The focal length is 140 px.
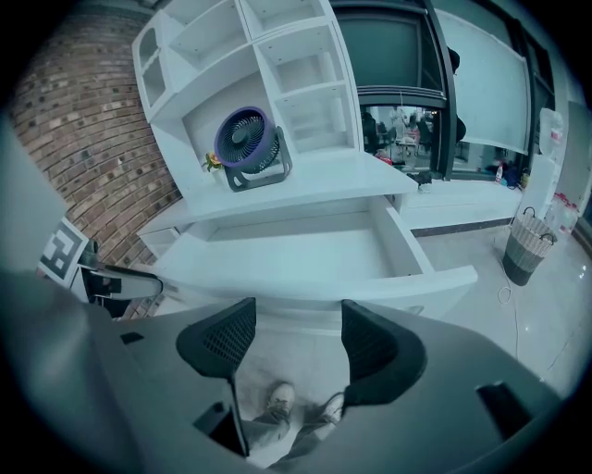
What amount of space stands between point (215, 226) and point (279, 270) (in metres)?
0.370

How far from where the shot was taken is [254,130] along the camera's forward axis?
27.0cm

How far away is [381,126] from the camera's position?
2431mm

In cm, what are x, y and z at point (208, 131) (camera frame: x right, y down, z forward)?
(-58.5, -66.4, 71.5)

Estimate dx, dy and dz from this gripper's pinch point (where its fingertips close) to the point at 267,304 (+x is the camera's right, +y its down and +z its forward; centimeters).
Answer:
(-2.0, 1.3, 1.4)

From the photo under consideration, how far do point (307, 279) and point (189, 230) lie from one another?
0.403 metres

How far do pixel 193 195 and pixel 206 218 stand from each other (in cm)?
46.5

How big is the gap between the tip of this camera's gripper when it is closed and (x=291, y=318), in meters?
0.036

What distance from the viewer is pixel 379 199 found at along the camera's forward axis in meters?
0.252

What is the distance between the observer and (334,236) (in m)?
0.317

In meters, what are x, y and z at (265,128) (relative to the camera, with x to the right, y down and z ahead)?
(-0.064, -0.212, 0.243)

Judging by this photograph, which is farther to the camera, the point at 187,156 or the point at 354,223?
the point at 187,156

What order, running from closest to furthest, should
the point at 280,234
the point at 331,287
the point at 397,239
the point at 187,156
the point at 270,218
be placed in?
1. the point at 331,287
2. the point at 397,239
3. the point at 280,234
4. the point at 270,218
5. the point at 187,156

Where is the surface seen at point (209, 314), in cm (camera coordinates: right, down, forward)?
(-4.7, 4.4, 6.2)

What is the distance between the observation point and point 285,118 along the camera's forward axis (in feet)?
1.680

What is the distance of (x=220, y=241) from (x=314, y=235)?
1.019 ft

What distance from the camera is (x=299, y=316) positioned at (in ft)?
0.391

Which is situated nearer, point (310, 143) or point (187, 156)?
point (310, 143)

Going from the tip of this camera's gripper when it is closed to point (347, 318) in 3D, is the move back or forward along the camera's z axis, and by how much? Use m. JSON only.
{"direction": "back", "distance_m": 0.027}

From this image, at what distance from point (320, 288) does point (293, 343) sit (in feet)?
0.292

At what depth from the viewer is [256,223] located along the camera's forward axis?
0.454 m

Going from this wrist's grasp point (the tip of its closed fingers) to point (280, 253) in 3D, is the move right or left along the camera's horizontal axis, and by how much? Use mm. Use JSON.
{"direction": "left", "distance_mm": 31}

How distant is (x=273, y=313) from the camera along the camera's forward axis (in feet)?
0.411

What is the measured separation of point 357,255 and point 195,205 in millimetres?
475

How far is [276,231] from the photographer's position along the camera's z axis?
0.390 meters

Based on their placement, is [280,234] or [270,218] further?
[270,218]

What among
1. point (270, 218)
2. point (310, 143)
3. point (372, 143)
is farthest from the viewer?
point (372, 143)
